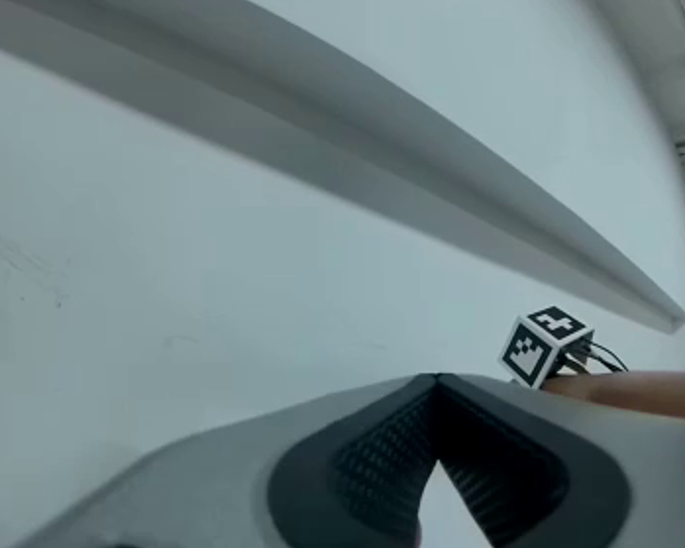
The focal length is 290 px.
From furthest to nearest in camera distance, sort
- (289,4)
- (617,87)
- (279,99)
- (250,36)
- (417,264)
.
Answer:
(617,87), (417,264), (279,99), (250,36), (289,4)

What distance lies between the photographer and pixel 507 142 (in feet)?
1.608

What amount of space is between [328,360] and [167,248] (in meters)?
0.320

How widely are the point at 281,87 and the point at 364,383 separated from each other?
1.905ft

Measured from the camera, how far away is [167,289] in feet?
1.490

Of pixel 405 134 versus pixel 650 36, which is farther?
pixel 650 36

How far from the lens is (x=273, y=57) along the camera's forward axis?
445mm

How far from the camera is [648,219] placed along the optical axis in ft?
2.648

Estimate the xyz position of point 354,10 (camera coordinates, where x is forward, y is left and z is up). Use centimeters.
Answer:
(37.3, 0.6, 41.7)

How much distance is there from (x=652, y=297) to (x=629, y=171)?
813mm

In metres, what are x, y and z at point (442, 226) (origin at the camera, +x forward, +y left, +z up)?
(0.627, -0.221, 0.104)

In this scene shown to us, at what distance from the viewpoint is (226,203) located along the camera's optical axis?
19.08 inches

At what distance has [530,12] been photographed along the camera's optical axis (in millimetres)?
553

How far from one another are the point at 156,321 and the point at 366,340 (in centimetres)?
35.1

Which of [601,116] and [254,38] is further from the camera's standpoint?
[601,116]

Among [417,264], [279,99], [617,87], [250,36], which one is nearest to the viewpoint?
[250,36]

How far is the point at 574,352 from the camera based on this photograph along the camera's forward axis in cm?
24.6

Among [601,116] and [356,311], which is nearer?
[356,311]

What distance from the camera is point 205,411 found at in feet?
1.525

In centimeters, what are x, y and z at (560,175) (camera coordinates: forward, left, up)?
(55.8, -51.6, 23.3)

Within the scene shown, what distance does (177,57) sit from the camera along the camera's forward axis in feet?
1.461

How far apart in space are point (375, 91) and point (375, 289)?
1.187ft

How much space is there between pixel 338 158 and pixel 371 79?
0.165 m
